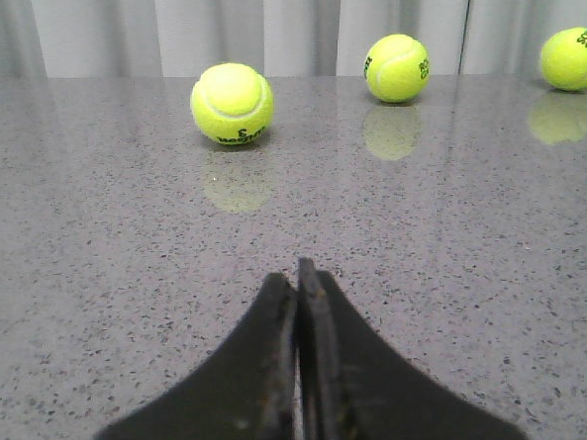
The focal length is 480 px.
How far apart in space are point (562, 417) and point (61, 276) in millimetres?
226

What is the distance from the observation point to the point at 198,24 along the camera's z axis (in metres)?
0.60

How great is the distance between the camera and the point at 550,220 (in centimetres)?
28.4

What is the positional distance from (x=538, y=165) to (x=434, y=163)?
0.243 feet

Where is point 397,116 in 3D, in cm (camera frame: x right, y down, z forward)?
(10.0, -10.0, 46.2)

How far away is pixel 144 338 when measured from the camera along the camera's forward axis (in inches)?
8.22

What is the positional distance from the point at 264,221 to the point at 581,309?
16.6 centimetres

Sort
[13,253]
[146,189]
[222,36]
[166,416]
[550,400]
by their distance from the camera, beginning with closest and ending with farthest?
[166,416]
[550,400]
[13,253]
[146,189]
[222,36]

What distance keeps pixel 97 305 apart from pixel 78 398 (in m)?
0.05

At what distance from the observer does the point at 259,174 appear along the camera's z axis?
1.155ft

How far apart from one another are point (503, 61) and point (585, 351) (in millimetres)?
510

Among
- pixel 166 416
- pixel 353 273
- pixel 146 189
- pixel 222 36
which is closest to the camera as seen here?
pixel 166 416

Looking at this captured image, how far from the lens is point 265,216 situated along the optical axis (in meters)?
0.30

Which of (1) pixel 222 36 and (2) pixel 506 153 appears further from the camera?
(1) pixel 222 36

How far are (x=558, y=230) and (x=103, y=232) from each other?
0.26 m

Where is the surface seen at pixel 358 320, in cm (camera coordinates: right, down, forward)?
(1.2, 1.9, 9.3)

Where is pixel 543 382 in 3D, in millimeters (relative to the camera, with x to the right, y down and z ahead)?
(92, 60, 184)

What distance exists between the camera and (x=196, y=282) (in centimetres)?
24.1

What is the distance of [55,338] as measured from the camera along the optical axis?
210 millimetres

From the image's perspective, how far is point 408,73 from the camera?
46.6 cm

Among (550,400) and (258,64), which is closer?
(550,400)

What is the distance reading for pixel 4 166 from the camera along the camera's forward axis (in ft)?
1.23

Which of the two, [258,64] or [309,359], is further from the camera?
[258,64]
